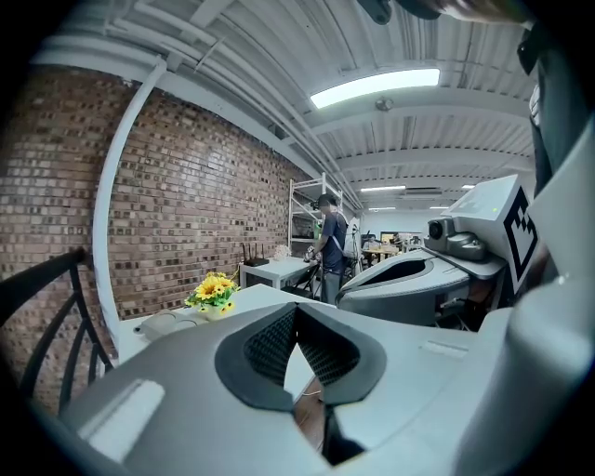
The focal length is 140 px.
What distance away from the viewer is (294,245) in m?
2.402

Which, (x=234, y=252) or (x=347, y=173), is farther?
(x=347, y=173)

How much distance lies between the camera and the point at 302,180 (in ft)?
8.707

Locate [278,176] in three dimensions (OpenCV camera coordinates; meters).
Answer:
(-0.287, -0.897, 2.036)

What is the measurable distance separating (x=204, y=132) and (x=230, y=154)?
35.5cm

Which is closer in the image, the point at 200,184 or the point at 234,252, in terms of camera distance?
the point at 200,184

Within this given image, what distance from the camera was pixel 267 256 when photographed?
6.202 feet

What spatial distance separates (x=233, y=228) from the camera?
1.447 m

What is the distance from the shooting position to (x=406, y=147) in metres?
2.265

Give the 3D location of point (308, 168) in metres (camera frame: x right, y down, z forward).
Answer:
(0.232, -1.413, 2.823)

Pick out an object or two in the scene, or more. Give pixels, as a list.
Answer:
- box (172, 323)

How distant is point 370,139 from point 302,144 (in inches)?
56.96

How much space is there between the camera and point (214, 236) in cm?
125.7

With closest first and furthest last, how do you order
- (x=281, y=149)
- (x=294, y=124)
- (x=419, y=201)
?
(x=294, y=124) → (x=281, y=149) → (x=419, y=201)

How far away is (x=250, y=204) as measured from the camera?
162.8 cm

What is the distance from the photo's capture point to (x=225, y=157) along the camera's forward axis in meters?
1.290

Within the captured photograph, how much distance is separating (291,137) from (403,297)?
2.517 metres

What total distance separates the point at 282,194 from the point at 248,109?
4.450 feet
